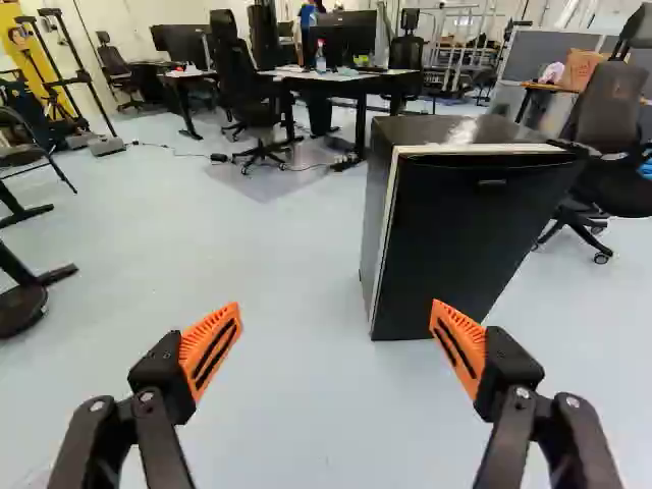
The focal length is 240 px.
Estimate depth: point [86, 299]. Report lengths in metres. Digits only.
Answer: 1.26
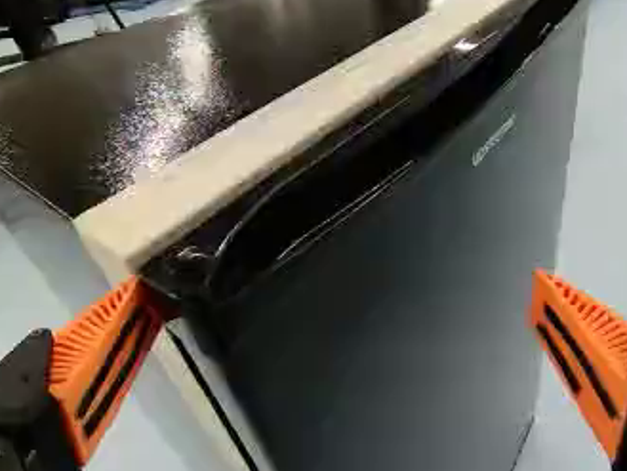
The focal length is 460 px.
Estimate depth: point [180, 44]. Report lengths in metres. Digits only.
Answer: 0.40
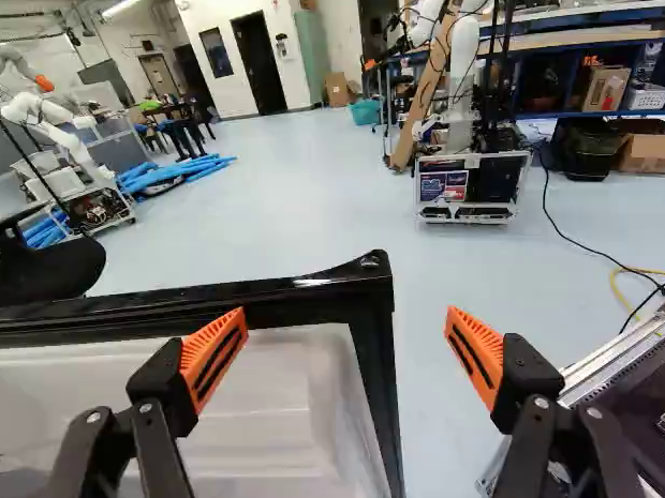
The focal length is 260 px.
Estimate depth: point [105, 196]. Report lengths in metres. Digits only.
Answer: 2.48
